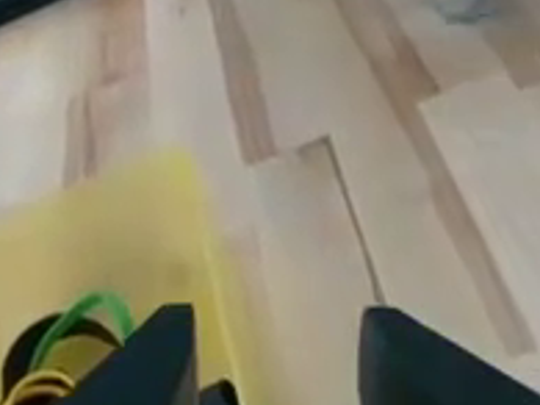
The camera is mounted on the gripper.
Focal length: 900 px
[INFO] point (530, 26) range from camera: 44 centimetres
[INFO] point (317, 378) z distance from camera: 33 centimetres
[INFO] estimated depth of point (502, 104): 41 centimetres
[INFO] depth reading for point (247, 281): 38 centimetres
